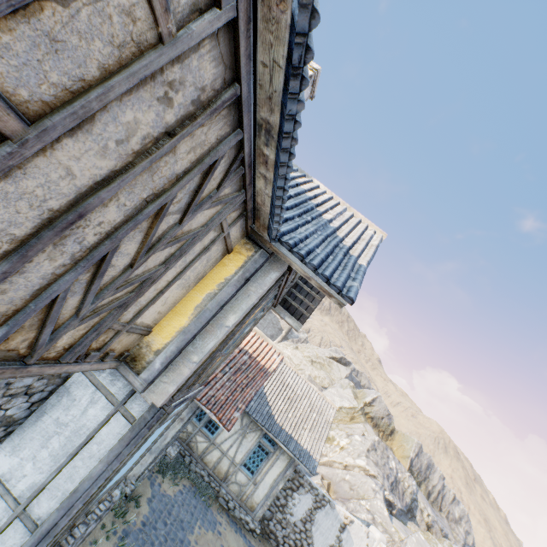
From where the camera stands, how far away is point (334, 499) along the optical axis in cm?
1895

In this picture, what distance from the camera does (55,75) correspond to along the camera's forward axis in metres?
1.21

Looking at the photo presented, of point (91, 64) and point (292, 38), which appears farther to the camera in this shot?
point (292, 38)

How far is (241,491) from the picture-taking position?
12141mm

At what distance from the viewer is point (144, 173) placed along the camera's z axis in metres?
1.99

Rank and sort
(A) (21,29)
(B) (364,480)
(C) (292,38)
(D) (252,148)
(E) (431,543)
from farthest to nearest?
(E) (431,543)
(B) (364,480)
(D) (252,148)
(C) (292,38)
(A) (21,29)

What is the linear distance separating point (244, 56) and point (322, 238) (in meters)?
3.63

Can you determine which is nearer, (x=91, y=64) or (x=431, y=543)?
(x=91, y=64)

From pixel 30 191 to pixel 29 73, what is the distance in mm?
578

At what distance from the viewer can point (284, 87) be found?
202 cm

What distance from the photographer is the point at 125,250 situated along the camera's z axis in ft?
7.95

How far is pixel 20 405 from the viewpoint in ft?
12.8

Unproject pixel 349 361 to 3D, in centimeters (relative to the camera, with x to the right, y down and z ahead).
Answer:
(1404, 1641, 5075)

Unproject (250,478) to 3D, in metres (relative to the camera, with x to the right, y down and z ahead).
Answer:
(-1.02, 9.20, 12.29)

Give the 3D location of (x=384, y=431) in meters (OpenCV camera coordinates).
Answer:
(13.58, 19.35, 33.56)

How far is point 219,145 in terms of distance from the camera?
2467 mm

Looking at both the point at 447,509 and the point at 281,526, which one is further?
the point at 447,509

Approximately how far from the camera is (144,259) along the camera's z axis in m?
2.68

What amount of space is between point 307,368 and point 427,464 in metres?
18.4

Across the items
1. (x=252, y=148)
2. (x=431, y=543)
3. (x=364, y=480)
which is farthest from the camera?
(x=431, y=543)

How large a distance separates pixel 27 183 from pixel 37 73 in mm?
536

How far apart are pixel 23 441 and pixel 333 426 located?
108 feet

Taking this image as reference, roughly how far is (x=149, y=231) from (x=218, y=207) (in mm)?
996
